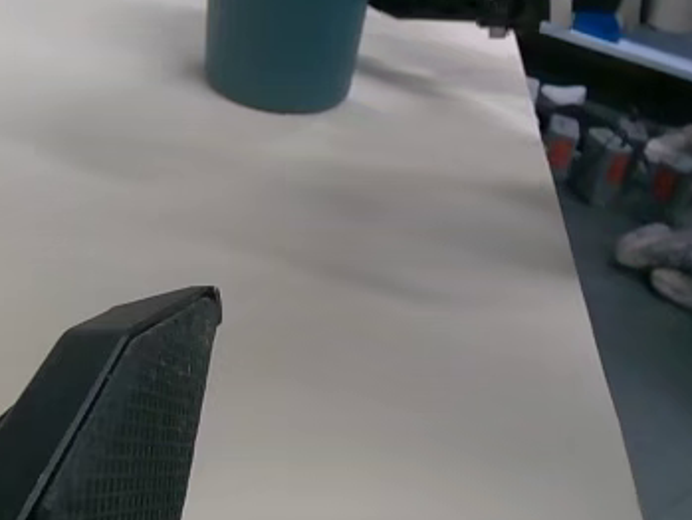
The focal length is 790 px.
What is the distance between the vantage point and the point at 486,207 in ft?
1.156

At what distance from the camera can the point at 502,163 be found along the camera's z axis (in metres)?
0.388

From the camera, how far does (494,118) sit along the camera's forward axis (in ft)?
1.414

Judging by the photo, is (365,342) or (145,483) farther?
(365,342)

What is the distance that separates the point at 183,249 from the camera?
0.942 feet

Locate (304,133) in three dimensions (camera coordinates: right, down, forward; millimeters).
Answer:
(-19, -61, 379)

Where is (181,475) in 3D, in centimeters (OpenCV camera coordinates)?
(-1.8, 2.4, 8.9)

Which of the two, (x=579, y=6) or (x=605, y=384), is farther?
(x=579, y=6)

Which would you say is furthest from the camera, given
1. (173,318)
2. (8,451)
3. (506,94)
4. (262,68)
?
(506,94)

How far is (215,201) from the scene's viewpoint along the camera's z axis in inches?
12.49

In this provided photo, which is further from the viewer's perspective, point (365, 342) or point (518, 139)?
point (518, 139)

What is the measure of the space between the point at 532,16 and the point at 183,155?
0.203 metres

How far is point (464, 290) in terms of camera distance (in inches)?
11.77

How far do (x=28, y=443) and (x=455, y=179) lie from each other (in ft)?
1.041

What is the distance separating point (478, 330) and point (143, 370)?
0.698 feet

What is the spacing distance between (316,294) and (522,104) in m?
0.234

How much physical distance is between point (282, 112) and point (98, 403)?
0.332 m

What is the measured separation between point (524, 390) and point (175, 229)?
0.459 ft

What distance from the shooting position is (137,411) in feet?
0.251

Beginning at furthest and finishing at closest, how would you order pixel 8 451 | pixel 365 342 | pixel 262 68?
pixel 262 68, pixel 365 342, pixel 8 451

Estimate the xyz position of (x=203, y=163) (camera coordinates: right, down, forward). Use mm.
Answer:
(-60, -41, 339)

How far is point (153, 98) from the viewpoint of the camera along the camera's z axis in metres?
0.382

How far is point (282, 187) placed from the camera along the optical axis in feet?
1.102
